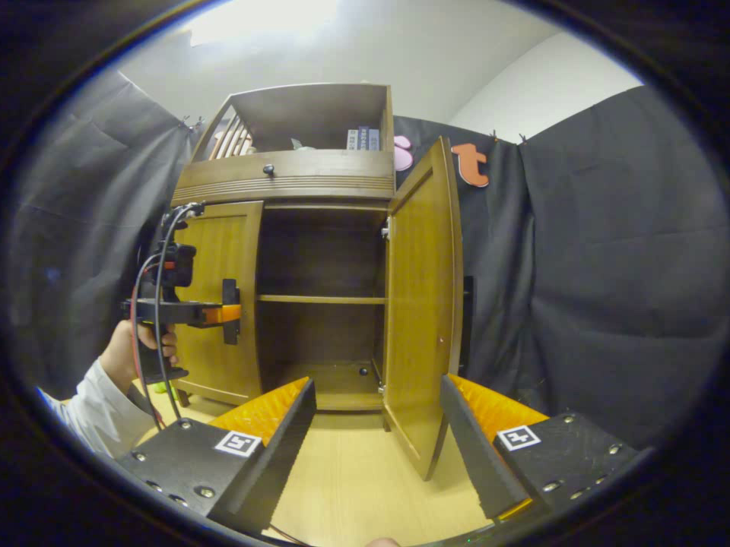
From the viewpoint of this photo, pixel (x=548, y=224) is 83.0 cm away.
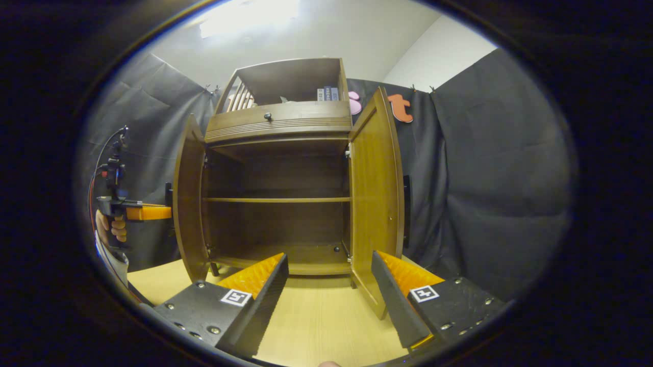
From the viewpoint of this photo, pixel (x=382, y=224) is 27.4 cm away.
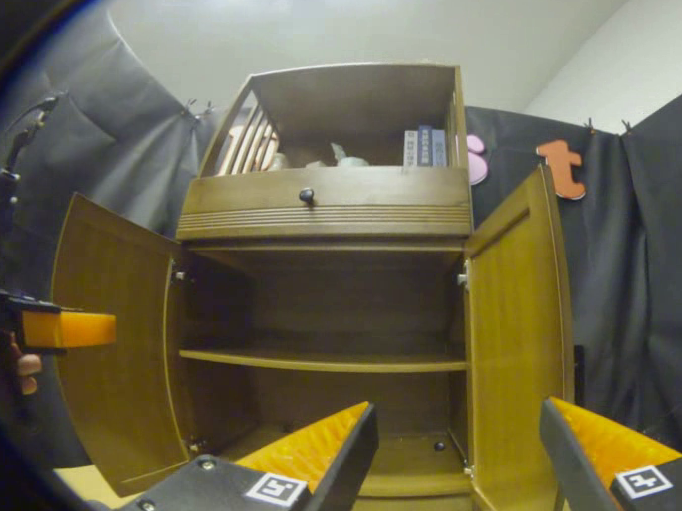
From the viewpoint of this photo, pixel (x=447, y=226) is 49.7 cm away.
